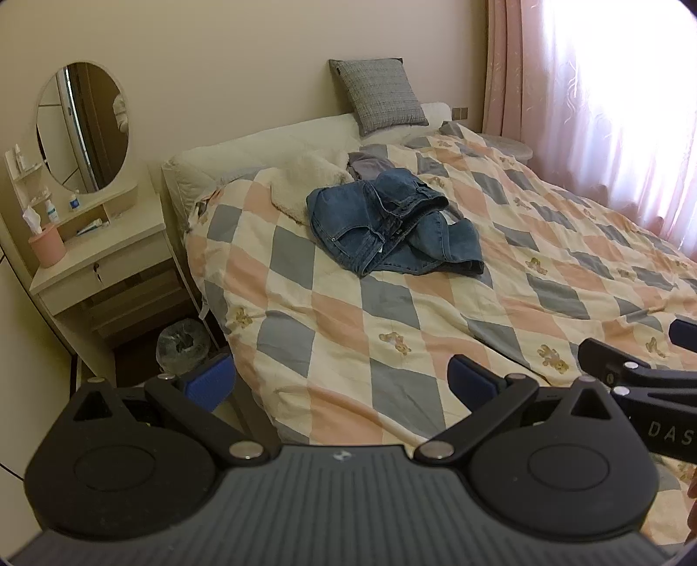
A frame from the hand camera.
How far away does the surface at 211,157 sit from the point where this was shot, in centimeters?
109.7 cm.

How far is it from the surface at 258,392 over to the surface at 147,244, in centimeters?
69.1 cm.

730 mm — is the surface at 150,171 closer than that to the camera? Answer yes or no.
No.

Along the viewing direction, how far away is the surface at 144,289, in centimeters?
125.2 cm.

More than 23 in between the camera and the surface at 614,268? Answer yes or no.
Yes.

